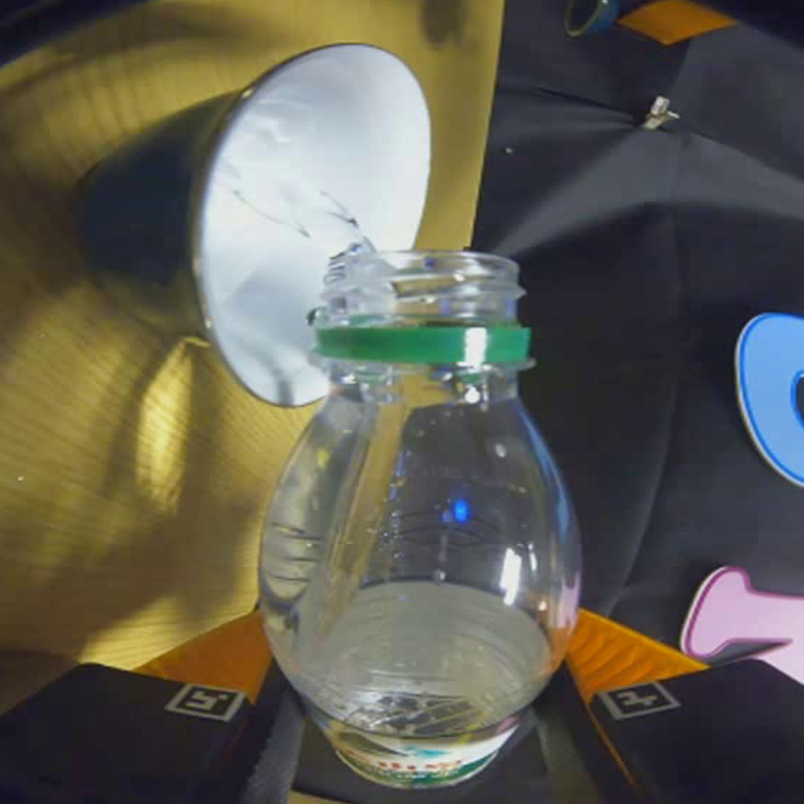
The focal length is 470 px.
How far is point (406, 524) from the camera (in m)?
0.079
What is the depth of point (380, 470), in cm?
7.9
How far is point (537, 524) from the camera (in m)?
0.083
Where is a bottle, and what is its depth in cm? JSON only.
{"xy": [419, 566], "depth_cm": 7.9}
